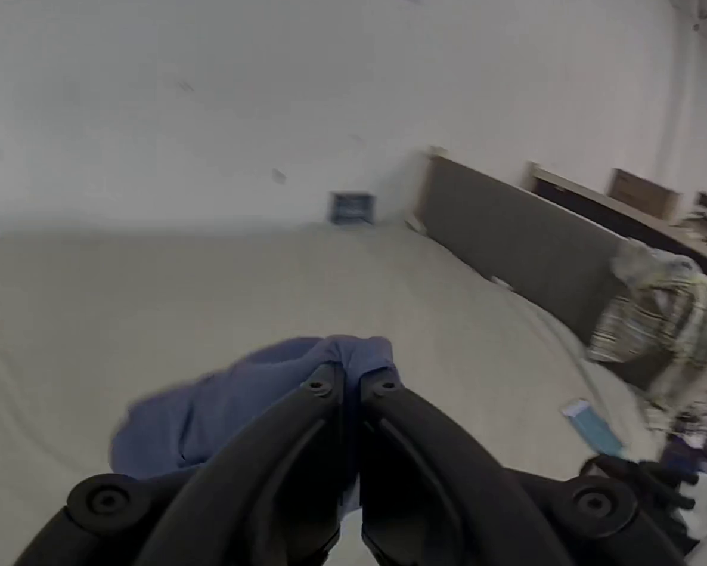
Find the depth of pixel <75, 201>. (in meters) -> 0.794 meters
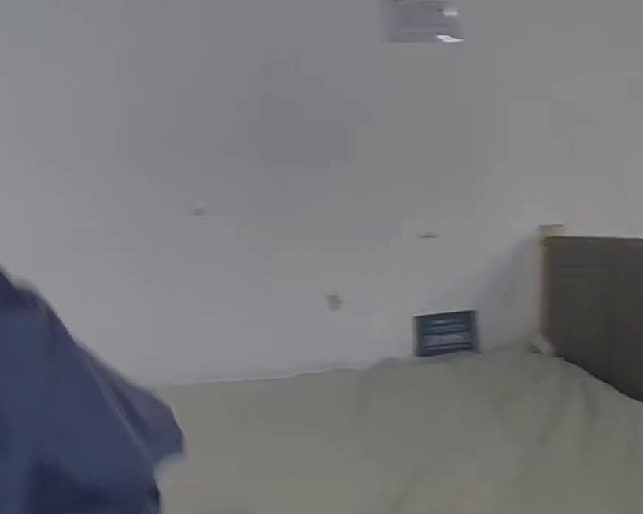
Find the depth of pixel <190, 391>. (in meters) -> 1.043 meters
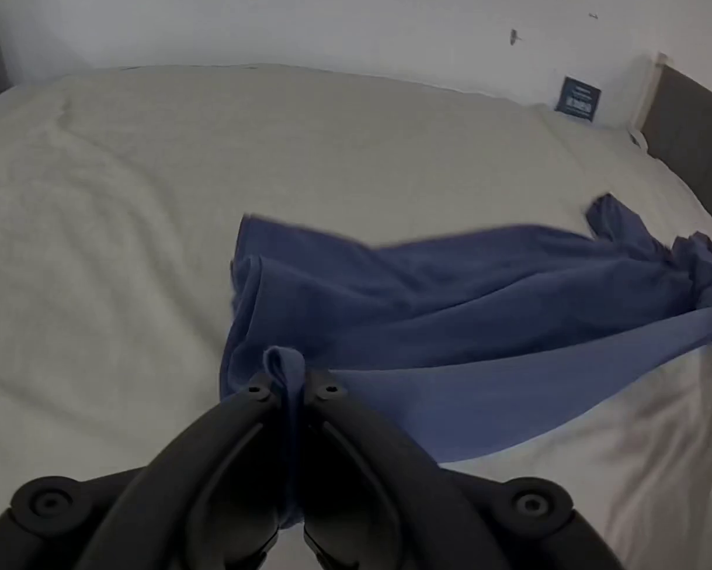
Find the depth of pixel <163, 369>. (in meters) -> 0.185 meters
